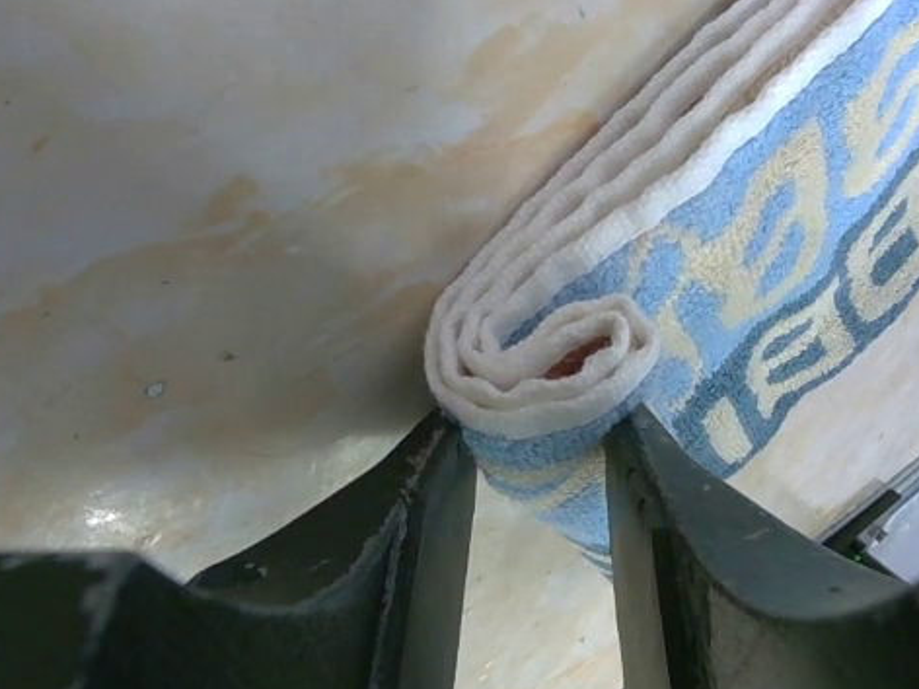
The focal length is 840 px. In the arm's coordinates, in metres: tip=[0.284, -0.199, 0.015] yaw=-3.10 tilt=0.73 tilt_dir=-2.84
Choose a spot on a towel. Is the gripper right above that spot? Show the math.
Towel: pixel (740, 230)
Where the gripper would land: (533, 412)
Offset right in the picture ~ 0.039 m
Offset up in the picture ~ 0.026 m
Picture right, in the arm's axes = (cos(yaw), sin(yaw)) = (cos(-3.10), sin(-3.10)) = (-0.999, -0.042)
Picture up, in the arm's axes = (-sin(yaw), cos(yaw)) = (0.042, -0.999)
Move = offset right * picture right + offset up * picture up = 0.039 * (-0.999, -0.042) + 0.026 * (0.042, -0.999) = (-0.038, -0.028) m
Goal = tip + move = (0.284, -0.199) + (-0.038, -0.028) = (0.246, -0.227) m
Distance to move = sqrt((-0.038)**2 + (-0.028)**2) = 0.047 m
Lined up (within 0.02 m)? 0.047 >= 0.02, so no
